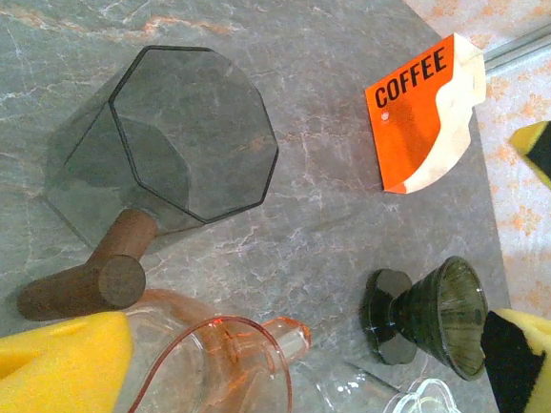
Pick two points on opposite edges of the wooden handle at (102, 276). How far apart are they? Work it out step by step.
Real span ≈ 5.8 cm
Edge pixels: (47, 320), (153, 237)
Span in pixels = √((153 − 47)² + (320 − 237)²) = 135 px
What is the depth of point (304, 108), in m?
0.371
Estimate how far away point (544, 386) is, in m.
0.070
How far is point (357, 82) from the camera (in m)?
0.455
